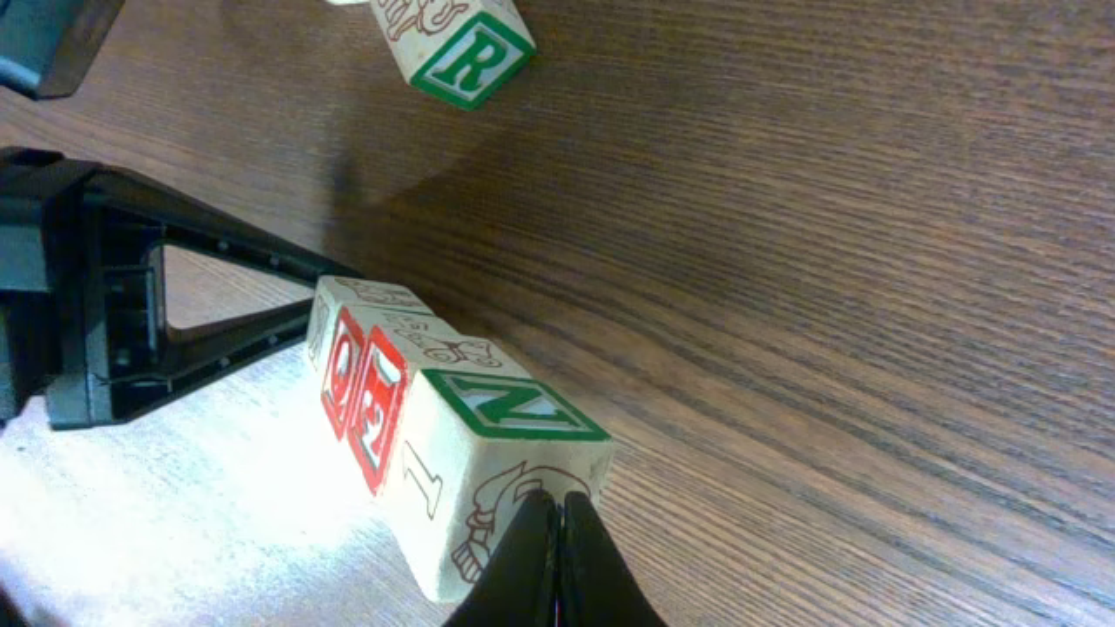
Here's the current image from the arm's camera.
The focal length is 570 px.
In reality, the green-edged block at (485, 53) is 2.9 cm wide.
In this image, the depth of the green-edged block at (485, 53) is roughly 16.1 cm.
